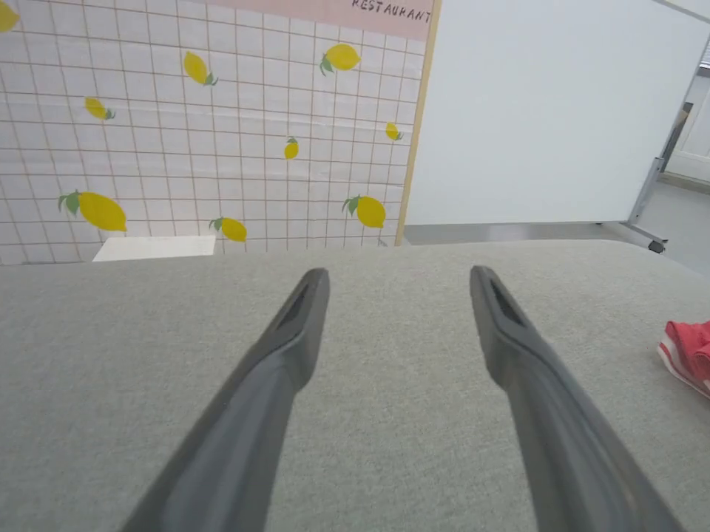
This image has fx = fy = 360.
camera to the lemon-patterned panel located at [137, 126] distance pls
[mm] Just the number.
719
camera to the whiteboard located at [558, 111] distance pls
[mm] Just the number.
1113
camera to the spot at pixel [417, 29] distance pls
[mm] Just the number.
746
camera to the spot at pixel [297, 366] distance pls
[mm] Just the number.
83
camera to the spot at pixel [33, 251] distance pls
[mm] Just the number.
799
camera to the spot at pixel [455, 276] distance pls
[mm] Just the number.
376
